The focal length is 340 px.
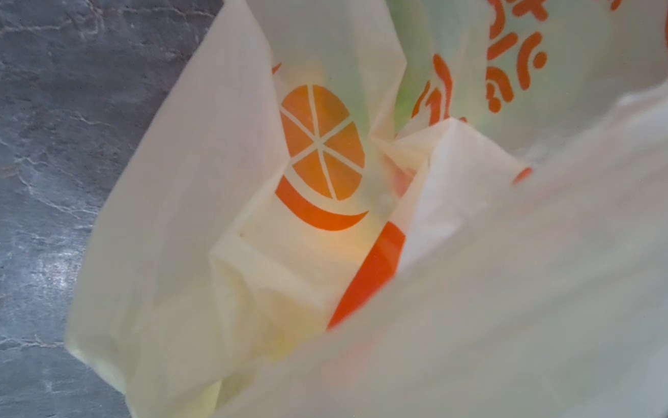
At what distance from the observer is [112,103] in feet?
0.392

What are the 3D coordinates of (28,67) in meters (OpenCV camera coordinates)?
(-0.098, -0.042, 0.107)

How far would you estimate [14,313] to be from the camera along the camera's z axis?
0.410 ft

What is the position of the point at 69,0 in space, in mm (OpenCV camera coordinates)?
(-83, -61, 107)

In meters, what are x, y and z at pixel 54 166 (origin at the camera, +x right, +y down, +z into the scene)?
(-0.099, -0.014, 0.118)

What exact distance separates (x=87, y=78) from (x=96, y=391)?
0.411 ft

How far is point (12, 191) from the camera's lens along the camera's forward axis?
115mm

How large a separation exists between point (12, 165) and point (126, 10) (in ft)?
0.203

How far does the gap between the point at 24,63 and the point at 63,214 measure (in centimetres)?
4.8

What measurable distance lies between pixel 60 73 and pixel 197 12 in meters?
0.049

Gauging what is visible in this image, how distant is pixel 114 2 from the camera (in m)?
0.112

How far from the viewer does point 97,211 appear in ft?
0.418

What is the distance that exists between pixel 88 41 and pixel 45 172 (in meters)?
0.045

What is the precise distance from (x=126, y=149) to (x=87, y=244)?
38mm

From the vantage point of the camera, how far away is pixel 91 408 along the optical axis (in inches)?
5.87

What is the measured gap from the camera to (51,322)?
131mm

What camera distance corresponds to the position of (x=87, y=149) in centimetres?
12.0

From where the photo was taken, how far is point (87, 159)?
0.397 ft
